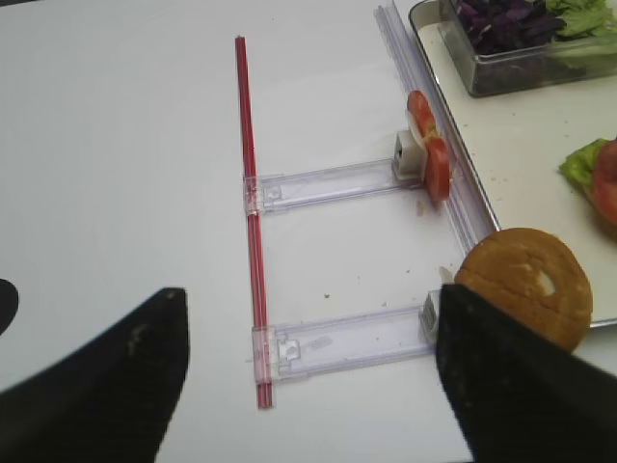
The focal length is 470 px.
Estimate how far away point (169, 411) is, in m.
0.11
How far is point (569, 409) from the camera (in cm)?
6.5
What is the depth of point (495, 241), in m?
0.32
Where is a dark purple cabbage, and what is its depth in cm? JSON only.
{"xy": [499, 26], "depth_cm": 47.1}
